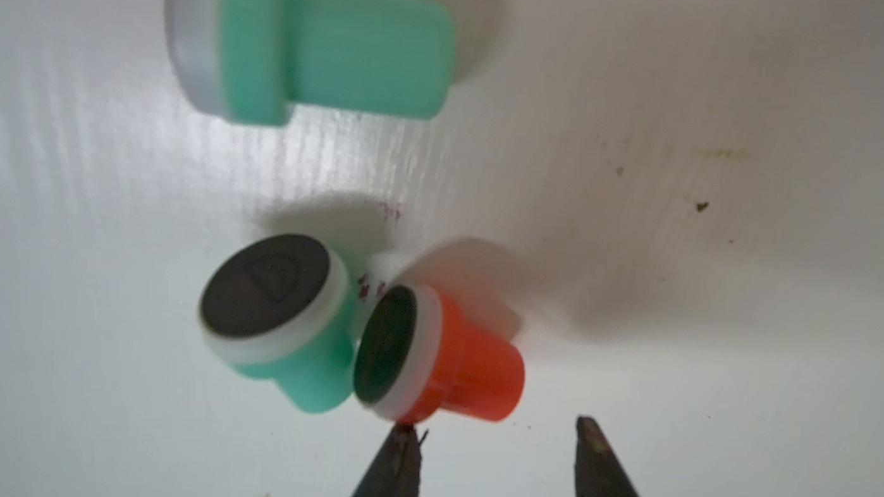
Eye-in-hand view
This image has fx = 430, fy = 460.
what's the in-plane offset to the teal stamp @ (279,320) from the tool tip's line
(A) right by 3.9 cm, up by 3.7 cm
(B) right by 3.9 cm, down by 3.7 cm
(C) left by 3.9 cm, up by 3.7 cm
(D) left by 3.9 cm, down by 3.7 cm
C
what's the in-plane offset to the red stamp @ (458,360) from the tool tip's line
left by 0.9 cm, up by 2.0 cm
How far away does the teal stamp @ (279,320) sit from the point where this was shot?
(A) 7.6 cm
(B) 12.7 cm
A
Compute the distance along the gripper's forward axis from the finger tips to the red stamp @ (458,360).
0.5 cm
